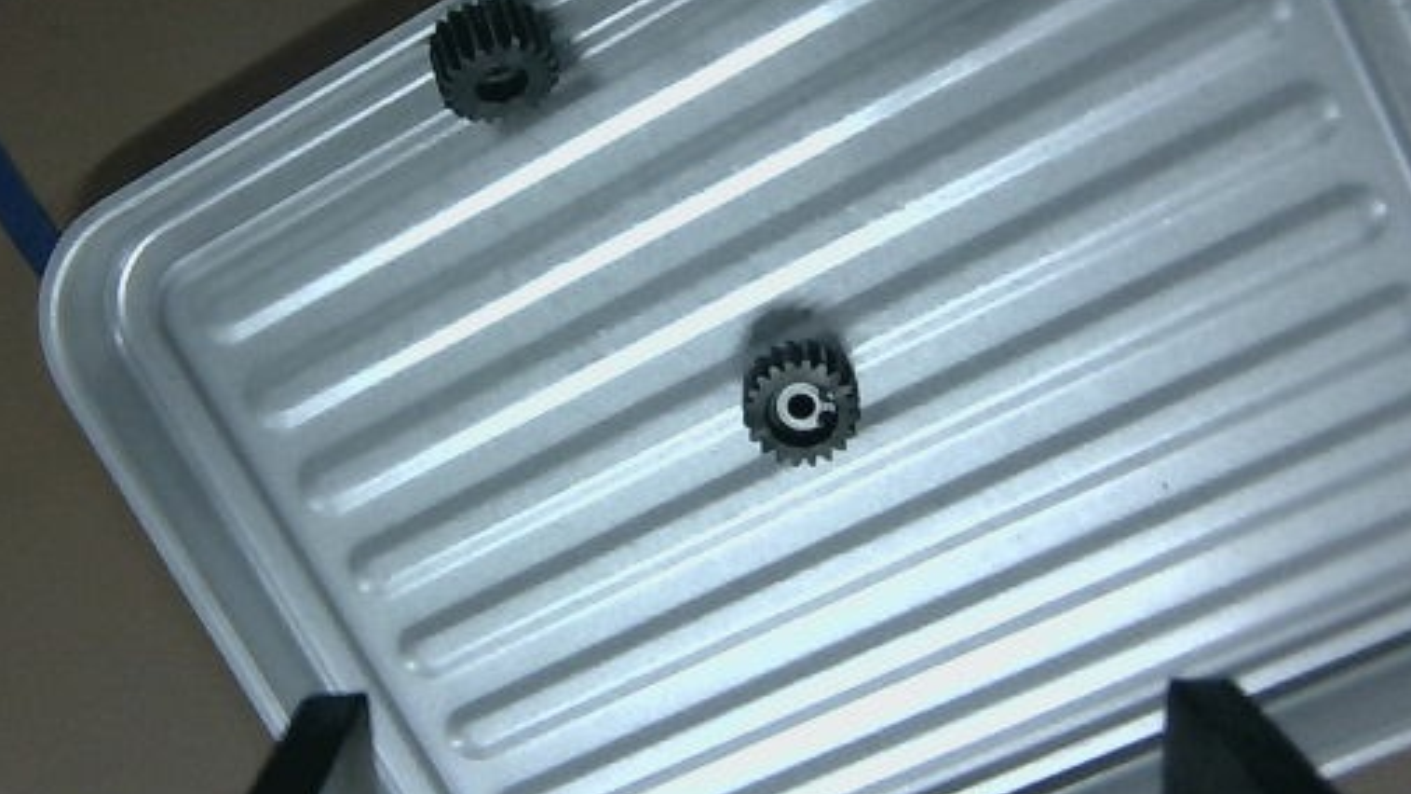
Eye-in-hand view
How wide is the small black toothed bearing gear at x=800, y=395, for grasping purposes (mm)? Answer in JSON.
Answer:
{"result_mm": 21}
